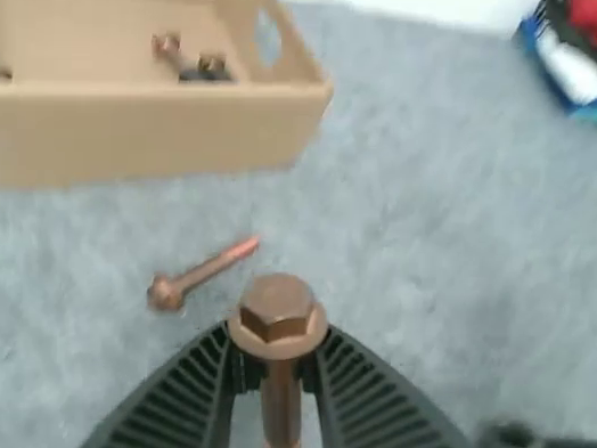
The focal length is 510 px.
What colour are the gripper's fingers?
Black
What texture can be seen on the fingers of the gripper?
They have a row of parallel ridges running across them.
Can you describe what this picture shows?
A black gripper holds a copper-coloured hex-head bolt above a grey surface, with a similar bolt lying nearby and an open cardboard-brown box holding a few more items behind it.
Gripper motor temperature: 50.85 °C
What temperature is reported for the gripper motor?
50.85 °C
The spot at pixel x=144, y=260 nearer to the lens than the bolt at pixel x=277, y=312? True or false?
false
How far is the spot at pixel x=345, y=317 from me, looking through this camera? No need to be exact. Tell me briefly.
I'd estimate 309 millimeters.
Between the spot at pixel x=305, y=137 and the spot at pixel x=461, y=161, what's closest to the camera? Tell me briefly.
The spot at pixel x=305, y=137 is in front.
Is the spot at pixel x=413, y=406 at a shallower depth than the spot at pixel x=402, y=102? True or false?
true
